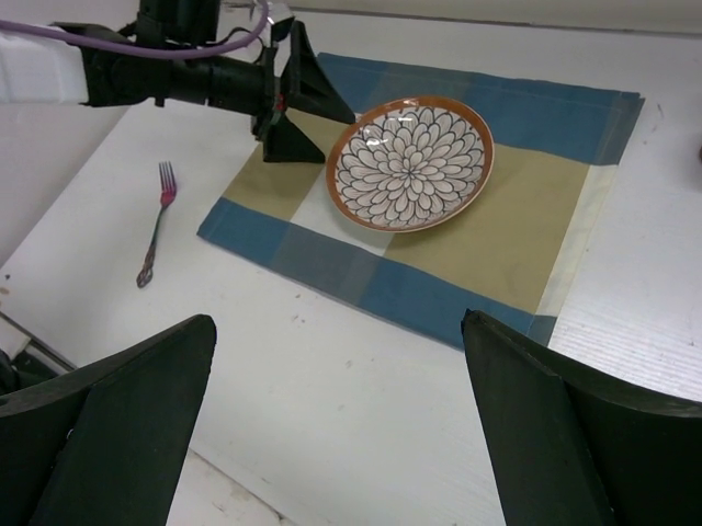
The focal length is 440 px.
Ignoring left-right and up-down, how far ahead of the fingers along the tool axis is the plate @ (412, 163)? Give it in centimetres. approx. 37.2 cm
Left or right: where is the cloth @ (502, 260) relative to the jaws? right
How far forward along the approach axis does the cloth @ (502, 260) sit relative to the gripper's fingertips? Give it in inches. approx. 8.8 in
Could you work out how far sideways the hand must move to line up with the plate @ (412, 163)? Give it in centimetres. 8.3 cm to the right
